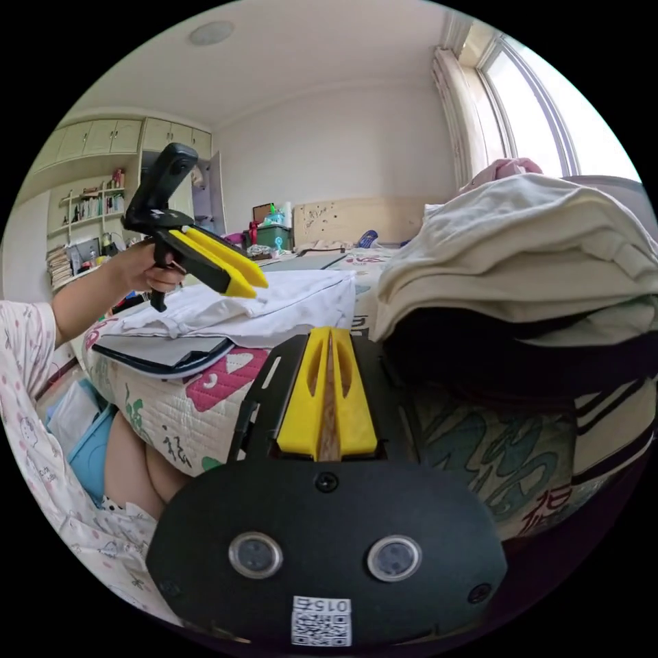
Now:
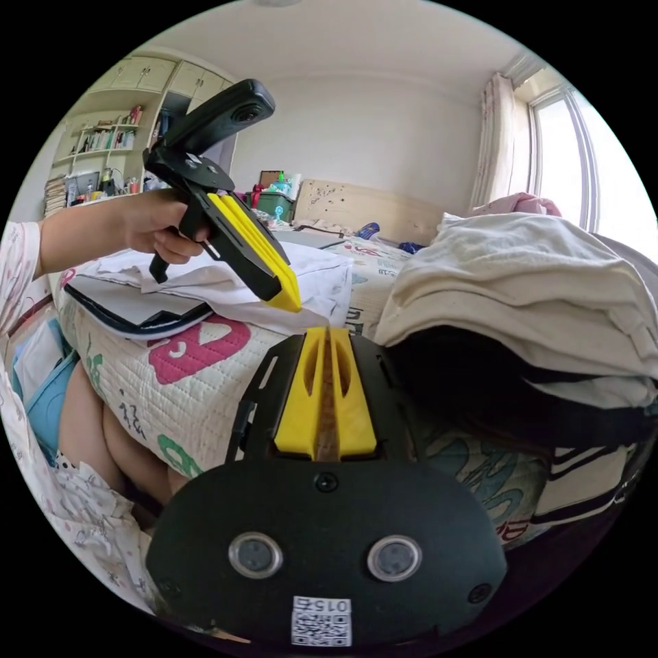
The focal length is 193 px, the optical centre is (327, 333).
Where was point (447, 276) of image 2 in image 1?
[415, 266]
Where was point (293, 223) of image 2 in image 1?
[295, 249]
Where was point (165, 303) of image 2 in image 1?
[193, 345]
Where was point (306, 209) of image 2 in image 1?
[303, 233]
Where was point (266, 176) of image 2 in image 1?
[259, 211]
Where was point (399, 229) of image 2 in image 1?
[397, 229]
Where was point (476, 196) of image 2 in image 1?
[459, 177]
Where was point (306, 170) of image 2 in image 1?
[294, 196]
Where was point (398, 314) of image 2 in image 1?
[386, 311]
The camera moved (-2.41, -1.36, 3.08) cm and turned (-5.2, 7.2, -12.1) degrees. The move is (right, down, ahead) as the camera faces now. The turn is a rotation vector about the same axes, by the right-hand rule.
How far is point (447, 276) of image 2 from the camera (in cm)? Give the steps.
Same point in image 1: (415, 266)
Lens distortion: too large to triangulate
Depth by eye ≈ 13.7 cm
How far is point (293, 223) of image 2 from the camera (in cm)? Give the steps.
Same point in image 1: (295, 249)
Lens distortion: too large to triangulate
Depth by eye ≈ 243.3 cm
